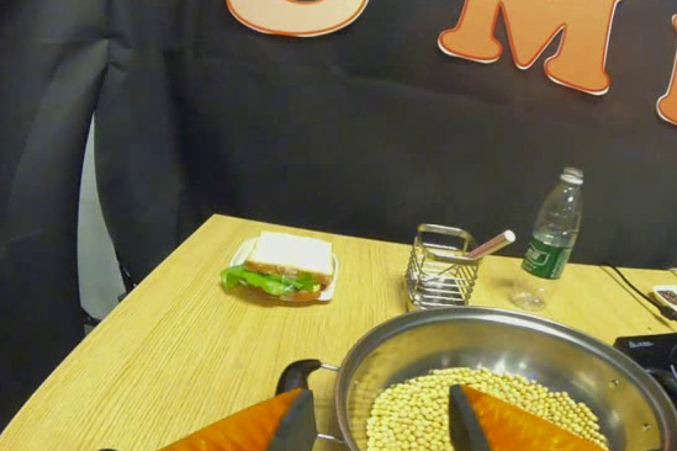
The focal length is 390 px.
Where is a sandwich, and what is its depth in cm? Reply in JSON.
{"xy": [290, 269], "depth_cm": 43.2}
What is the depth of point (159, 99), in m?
0.674
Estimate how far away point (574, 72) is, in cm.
66.3
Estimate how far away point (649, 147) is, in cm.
71.1
